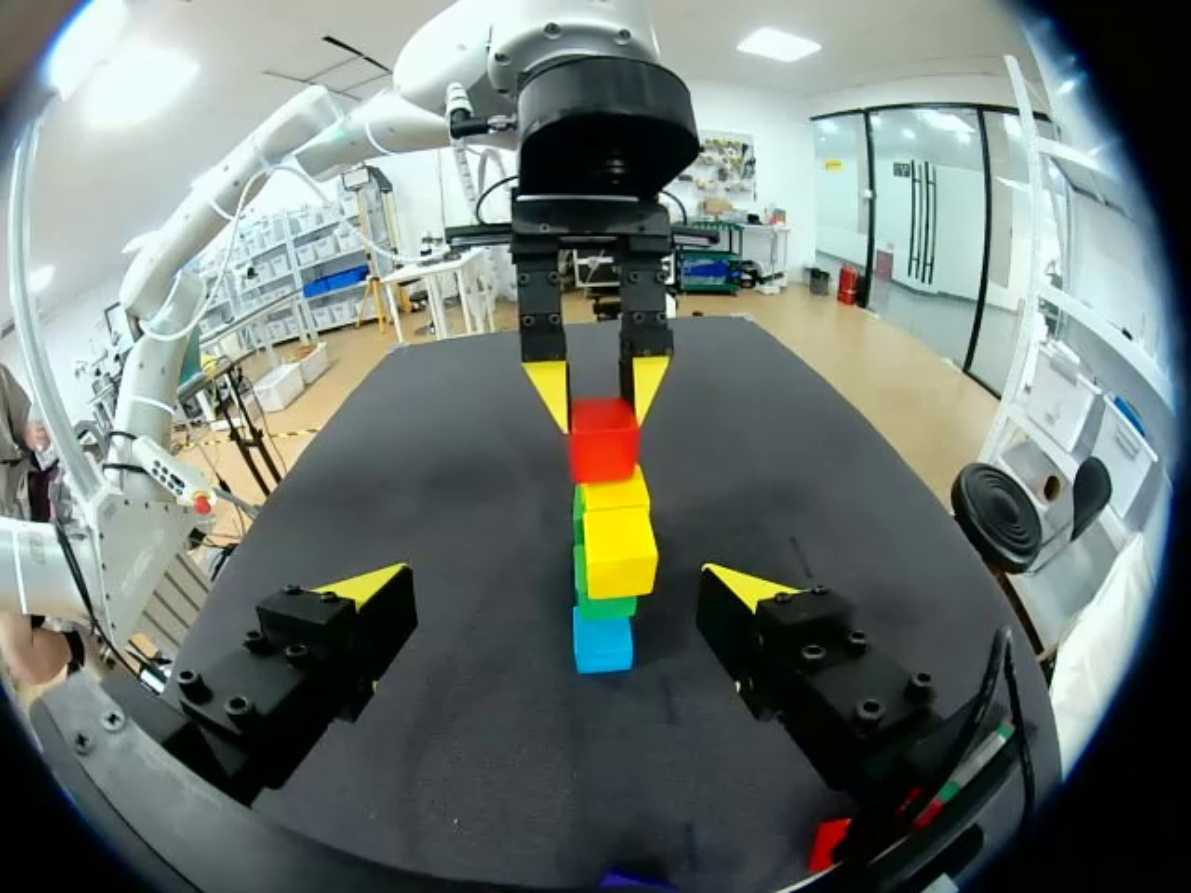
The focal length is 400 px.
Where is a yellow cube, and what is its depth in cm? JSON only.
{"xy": [618, 534], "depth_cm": 16.6}
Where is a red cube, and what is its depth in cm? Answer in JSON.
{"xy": [605, 436], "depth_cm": 18.0}
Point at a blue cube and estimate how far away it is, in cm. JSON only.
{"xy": [602, 640], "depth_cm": 18.2}
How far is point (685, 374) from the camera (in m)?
0.484
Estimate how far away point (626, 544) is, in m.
0.161
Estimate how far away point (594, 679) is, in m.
0.187
